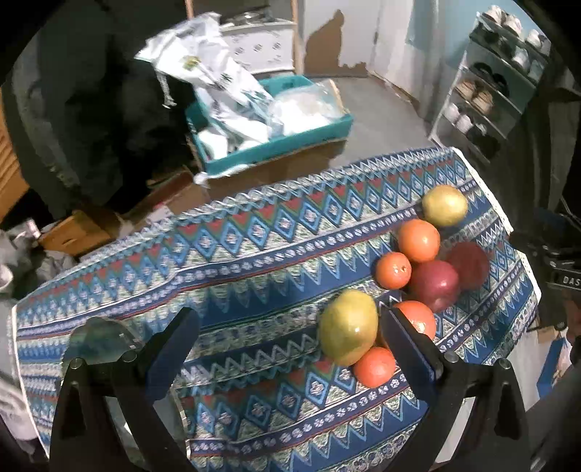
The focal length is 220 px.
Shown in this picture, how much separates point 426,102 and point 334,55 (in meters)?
0.72

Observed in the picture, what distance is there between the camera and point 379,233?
0.30m

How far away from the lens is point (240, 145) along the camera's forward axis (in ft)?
1.49

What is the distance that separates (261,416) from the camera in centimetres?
18.0

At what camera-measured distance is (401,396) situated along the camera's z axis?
0.644 feet

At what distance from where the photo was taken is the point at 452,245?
300mm

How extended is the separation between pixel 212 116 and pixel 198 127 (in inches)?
3.15

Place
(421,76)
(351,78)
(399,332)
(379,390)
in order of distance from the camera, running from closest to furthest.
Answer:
1. (399,332)
2. (379,390)
3. (421,76)
4. (351,78)

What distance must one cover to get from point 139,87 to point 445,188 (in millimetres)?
612

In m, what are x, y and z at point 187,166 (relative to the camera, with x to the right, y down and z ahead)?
(-0.330, -0.254, 0.638)

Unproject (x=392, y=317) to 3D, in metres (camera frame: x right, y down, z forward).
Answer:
(0.050, 0.035, 0.096)

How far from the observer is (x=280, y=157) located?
0.44 m

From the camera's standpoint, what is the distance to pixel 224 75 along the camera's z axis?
15.43 inches

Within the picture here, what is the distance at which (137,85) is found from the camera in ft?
0.97

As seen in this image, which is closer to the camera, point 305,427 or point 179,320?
point 179,320

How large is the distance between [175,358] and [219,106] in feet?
1.53

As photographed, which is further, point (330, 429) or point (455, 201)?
point (455, 201)
